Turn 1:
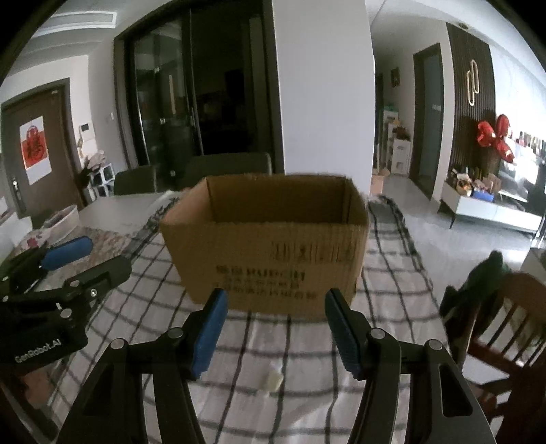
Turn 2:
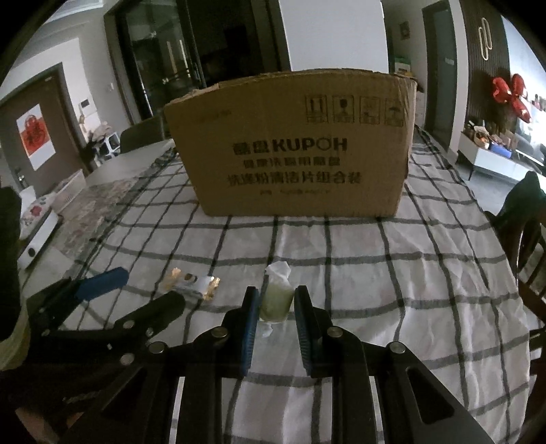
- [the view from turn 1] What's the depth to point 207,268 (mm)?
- Measured from the camera, point 207,268 is 238 mm away.
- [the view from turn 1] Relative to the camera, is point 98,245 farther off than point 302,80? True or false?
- False
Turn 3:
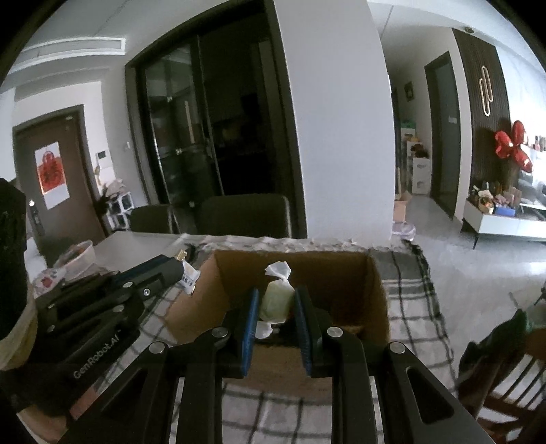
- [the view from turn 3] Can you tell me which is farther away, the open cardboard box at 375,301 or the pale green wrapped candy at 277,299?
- Of the open cardboard box at 375,301 and the pale green wrapped candy at 277,299, the more distant from the viewpoint is the open cardboard box.
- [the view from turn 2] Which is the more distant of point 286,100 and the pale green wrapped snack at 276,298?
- Between point 286,100 and the pale green wrapped snack at 276,298, the greater distance from the camera belongs to point 286,100.
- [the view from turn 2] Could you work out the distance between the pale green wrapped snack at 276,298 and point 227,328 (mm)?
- The pale green wrapped snack at 276,298 and point 227,328 sit about 36 mm from each other.
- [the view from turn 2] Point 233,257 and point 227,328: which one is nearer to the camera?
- Of the two, point 233,257 and point 227,328, the one nearest the camera is point 227,328.
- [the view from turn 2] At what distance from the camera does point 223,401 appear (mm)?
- The camera's distance to point 223,401 comes out to 111 mm.
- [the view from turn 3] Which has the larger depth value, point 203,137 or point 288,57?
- Ranking point 203,137 and point 288,57 by depth, the farther comes out as point 203,137.
